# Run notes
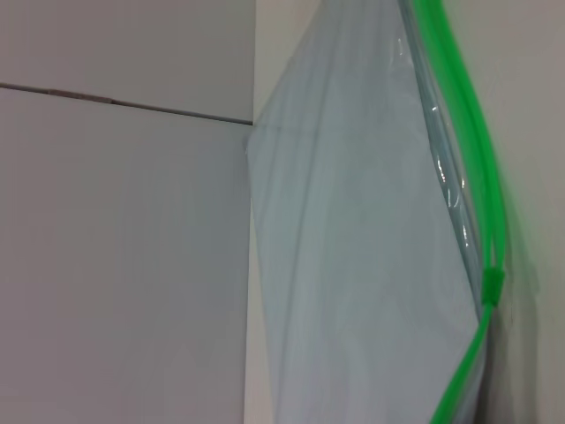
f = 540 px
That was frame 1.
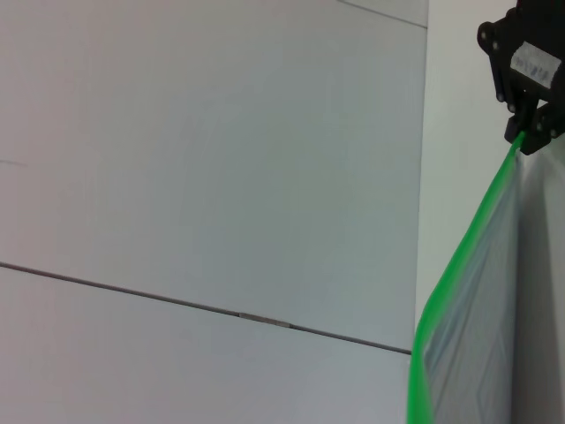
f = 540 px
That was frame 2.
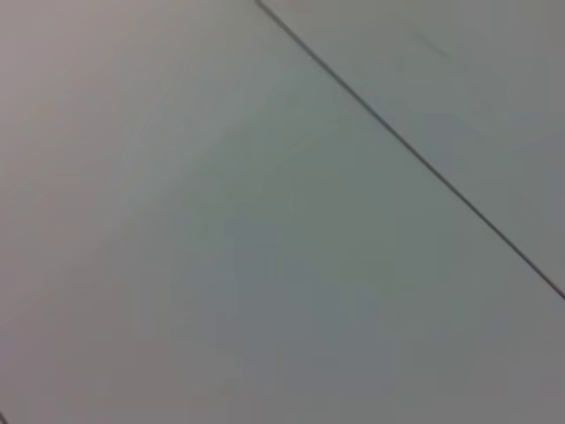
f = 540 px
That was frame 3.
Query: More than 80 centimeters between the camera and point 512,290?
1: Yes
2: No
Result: 2
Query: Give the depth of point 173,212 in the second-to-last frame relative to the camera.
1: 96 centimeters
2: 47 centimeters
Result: 2
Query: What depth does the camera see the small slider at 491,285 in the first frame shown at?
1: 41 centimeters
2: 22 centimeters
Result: 2
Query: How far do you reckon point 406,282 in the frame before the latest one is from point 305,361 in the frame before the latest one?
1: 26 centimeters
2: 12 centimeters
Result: 2
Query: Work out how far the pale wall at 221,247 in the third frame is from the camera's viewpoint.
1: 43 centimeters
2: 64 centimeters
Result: 1
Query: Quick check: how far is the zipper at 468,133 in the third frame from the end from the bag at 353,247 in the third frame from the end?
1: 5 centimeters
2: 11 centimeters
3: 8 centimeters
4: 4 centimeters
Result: 2
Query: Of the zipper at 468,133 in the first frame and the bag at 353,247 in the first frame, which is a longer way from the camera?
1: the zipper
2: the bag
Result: 2
